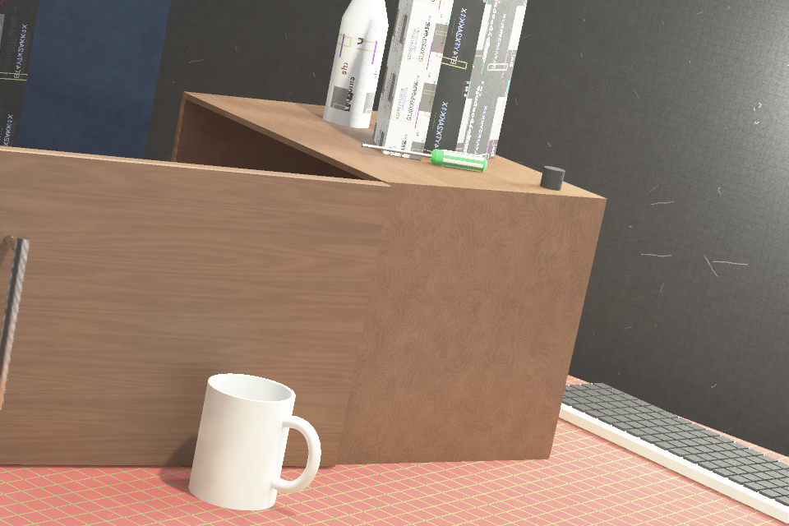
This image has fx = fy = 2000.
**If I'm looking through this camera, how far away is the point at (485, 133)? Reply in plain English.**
The point at (485, 133) sits about 195 centimetres away.

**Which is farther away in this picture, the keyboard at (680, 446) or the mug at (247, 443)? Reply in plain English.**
That would be the keyboard.

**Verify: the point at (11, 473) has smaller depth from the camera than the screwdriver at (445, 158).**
yes

